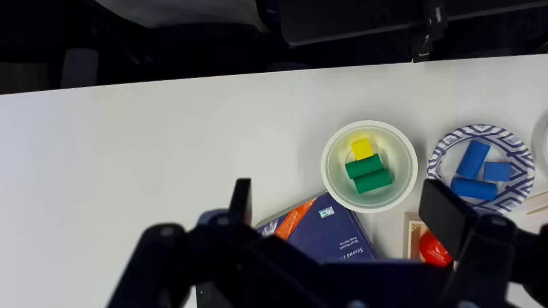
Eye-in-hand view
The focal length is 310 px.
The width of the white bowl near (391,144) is 0.155 m.
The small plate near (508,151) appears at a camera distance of 0.506 m.
